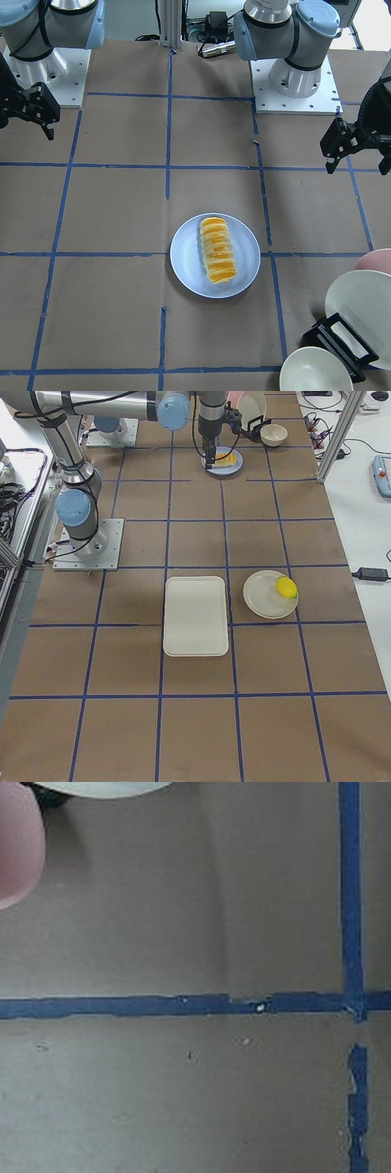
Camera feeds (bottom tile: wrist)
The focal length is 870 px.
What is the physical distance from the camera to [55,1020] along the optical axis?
17.07 inches

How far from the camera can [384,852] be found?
43.3cm

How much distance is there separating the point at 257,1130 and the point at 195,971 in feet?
0.28

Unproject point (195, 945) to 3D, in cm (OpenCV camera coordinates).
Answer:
(0.0, -1.6, 43.3)

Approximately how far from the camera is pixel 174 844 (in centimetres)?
43.1

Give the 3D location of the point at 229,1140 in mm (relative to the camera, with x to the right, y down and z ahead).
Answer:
(17, 83, 437)

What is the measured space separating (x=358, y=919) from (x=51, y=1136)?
18.9cm

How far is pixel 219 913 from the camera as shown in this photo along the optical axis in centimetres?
43.3

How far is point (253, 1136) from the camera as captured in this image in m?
0.44

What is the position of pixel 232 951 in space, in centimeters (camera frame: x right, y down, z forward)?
(1.9, -1.3, 43.4)

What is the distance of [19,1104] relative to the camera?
0.43 meters

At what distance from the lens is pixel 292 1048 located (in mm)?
436

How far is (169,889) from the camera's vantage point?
432 millimetres

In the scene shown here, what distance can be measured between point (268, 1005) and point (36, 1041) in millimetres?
118

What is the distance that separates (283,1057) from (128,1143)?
9.0cm

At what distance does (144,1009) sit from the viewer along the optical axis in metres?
0.43

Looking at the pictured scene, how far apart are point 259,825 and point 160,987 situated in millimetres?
94

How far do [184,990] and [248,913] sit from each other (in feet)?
0.16
